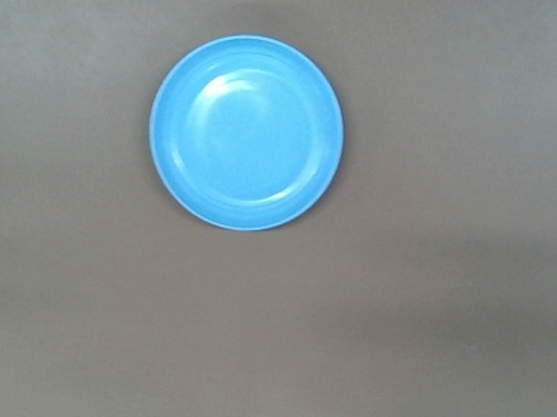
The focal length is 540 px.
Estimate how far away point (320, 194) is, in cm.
57.3
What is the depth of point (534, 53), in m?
0.55
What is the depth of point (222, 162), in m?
0.58
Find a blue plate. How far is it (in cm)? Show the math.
Position in the image: (247, 125)
Edge pixels: (246, 36), (246, 229)
Apparent span = 229 - 36 = 193 px
Actual span: about 19.9 cm
Distance = focal length * actual span / apparent span = 540 * 19.9 / 193 = 55.7 cm
